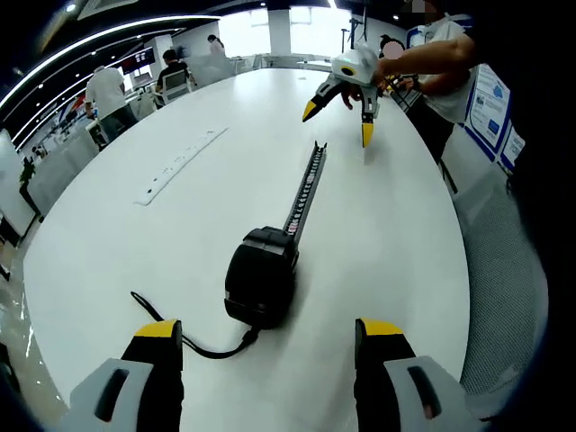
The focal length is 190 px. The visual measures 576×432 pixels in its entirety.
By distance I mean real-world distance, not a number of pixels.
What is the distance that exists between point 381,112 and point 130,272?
0.86 m

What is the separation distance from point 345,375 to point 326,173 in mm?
301

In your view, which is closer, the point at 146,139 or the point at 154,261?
the point at 154,261

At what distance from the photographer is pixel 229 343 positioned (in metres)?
0.17

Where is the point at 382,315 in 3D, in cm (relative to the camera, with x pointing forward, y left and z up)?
(17.6, -11.9, -9.9)

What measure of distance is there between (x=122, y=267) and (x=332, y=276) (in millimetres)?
299

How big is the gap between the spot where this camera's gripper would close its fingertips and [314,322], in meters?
0.08

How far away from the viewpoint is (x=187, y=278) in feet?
0.69

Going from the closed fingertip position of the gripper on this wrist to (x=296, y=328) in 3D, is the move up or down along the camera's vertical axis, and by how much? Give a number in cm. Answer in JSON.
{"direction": "down", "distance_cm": 4.5}

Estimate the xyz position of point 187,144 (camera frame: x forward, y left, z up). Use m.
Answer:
(0.405, 0.227, 0.209)

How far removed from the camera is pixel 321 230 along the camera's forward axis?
0.807 ft

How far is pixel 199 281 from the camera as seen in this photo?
0.21 meters

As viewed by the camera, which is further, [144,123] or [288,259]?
[144,123]

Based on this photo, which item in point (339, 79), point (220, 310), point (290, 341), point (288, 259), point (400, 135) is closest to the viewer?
point (288, 259)

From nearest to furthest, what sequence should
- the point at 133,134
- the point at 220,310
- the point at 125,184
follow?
the point at 220,310
the point at 125,184
the point at 133,134

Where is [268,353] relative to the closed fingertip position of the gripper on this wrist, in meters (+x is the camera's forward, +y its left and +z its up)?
(0.046, 0.013, -0.067)

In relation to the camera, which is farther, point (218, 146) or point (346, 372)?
point (218, 146)

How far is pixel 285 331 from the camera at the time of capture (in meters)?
0.17

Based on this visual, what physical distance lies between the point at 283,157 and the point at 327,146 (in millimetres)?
104

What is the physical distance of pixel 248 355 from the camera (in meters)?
0.16

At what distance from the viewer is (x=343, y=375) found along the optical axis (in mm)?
142

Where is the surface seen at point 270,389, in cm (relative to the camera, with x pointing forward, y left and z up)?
(13.8, 0.8, -15.8)

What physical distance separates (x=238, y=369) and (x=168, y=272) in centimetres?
14.7

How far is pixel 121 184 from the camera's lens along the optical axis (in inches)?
13.21

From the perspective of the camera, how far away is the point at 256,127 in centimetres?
43.3

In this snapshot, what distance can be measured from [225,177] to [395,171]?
335 millimetres

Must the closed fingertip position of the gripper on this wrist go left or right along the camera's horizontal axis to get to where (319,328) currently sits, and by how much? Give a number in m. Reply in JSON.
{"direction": "right", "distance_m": 0.039}
